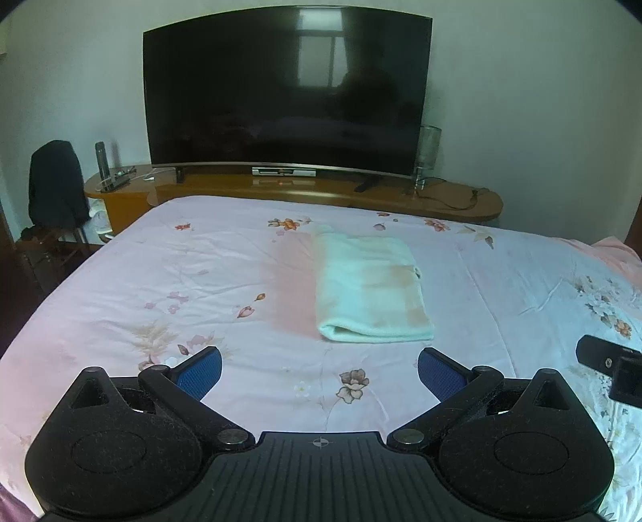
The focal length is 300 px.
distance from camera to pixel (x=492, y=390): 8.0 centimetres
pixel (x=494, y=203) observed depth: 118.3 centimetres
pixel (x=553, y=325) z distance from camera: 45.7 centimetres
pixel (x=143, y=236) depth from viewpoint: 58.9 centimetres
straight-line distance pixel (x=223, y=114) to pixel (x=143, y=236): 72.8 centimetres
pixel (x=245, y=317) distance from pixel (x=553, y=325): 57.2 centimetres
